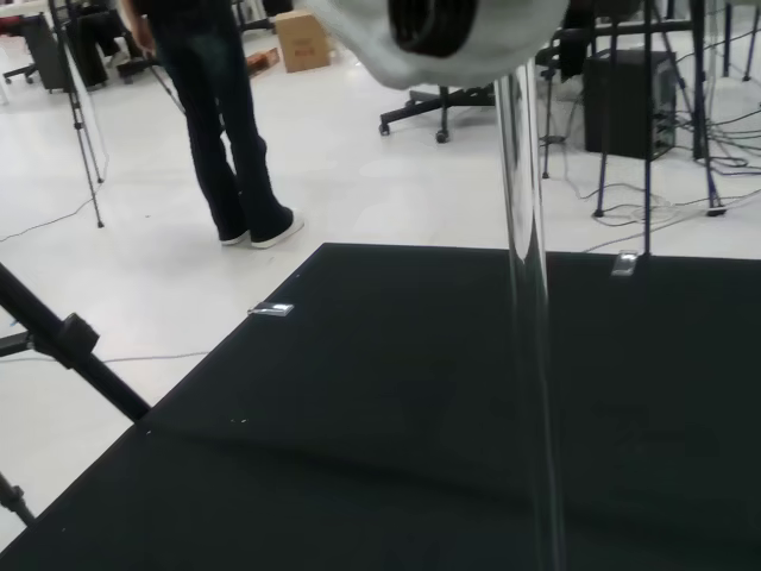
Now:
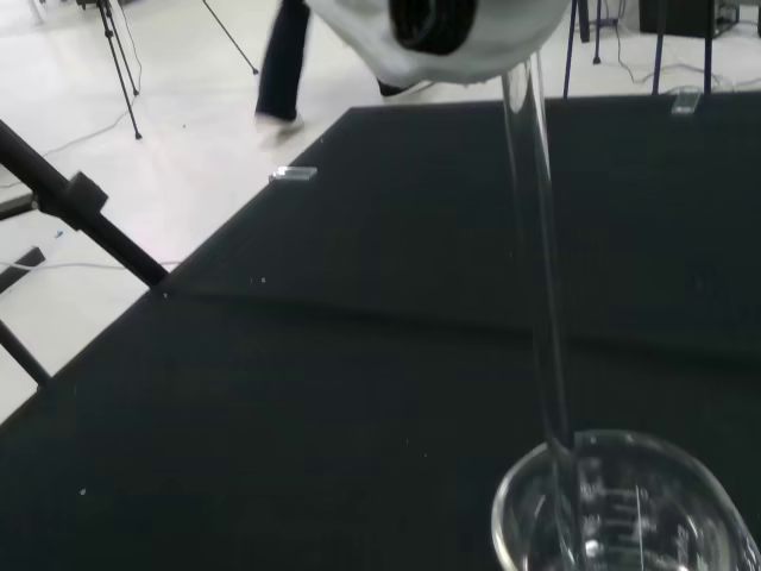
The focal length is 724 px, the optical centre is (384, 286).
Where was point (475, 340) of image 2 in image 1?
[442, 495]
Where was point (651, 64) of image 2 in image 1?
[595, 182]
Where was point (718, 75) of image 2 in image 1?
[657, 195]
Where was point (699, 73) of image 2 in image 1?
[640, 192]
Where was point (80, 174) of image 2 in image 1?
[74, 316]
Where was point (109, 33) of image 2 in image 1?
[78, 125]
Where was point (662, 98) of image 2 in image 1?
[606, 257]
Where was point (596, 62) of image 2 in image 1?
[545, 177]
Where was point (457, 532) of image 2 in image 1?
out of view
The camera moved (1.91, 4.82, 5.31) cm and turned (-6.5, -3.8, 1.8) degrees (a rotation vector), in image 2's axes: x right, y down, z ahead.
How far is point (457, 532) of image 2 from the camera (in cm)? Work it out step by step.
Same point in image 1: out of view, so can't triangulate
Depth ≈ 33.3 cm
